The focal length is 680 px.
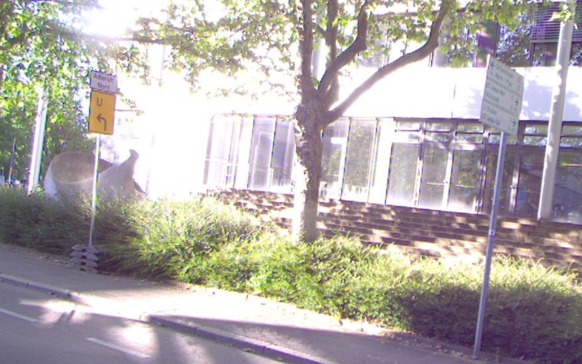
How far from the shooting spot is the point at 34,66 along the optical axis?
19.3 m

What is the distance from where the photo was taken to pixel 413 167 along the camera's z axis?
25.7 metres

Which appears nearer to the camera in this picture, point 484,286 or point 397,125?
point 484,286

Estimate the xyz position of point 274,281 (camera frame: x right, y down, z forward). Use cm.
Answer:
(-25, 151, 1080)

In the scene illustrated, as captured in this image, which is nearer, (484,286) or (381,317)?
(484,286)

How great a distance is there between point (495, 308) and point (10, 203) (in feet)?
36.7

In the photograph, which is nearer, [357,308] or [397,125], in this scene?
[357,308]

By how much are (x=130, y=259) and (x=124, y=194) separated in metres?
3.94

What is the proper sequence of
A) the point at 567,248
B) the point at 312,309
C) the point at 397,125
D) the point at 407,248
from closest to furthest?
the point at 312,309
the point at 567,248
the point at 407,248
the point at 397,125

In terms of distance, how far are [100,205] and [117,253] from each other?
4.23ft

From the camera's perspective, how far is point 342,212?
20047 mm

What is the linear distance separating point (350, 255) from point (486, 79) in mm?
4393

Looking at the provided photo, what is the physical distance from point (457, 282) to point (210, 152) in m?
22.8

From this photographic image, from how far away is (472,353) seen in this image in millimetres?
8431

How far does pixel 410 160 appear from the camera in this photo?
84.1 ft

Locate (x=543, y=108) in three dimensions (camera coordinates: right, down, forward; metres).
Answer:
(8.11, -2.29, 21.17)

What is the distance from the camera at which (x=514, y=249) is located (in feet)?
50.8

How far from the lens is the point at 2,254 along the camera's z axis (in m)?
14.6

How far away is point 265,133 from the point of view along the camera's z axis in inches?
1209

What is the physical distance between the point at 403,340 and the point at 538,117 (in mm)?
14337

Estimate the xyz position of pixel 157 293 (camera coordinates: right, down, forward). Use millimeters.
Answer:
(-2068, 1712, 11117)

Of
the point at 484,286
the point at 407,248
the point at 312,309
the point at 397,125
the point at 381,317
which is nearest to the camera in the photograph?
the point at 484,286

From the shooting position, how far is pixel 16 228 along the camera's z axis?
50.3ft
